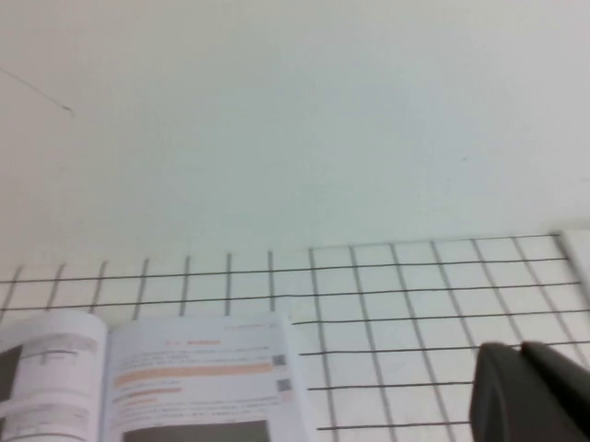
Query: How far are the spot at pixel column 454, row 47 and the spot at pixel column 585, row 209 from each other (cm)? Number only.
Result: 27.8
Query: At what distance from the camera does the spot at pixel column 251, row 318 appear (cm)? Number only.
Result: 56.5
Query: Which one is deeper in the image, the spot at pixel column 129, row 358 or the spot at pixel column 353, row 261?
Result: spot at pixel column 353, row 261
Query: Taking 200cm as the threshold, is the spot at pixel column 585, row 209 beyond it from the camera? True or false?
Result: False
Query: I'd like to know which is nearer the camera: the spot at pixel column 29, row 41 or the spot at pixel column 105, row 210.
Result: spot at pixel column 29, row 41
Query: I'd like the distance from the camera to the spot at pixel column 454, row 47. Measure in cm. Number only.
Result: 49.9
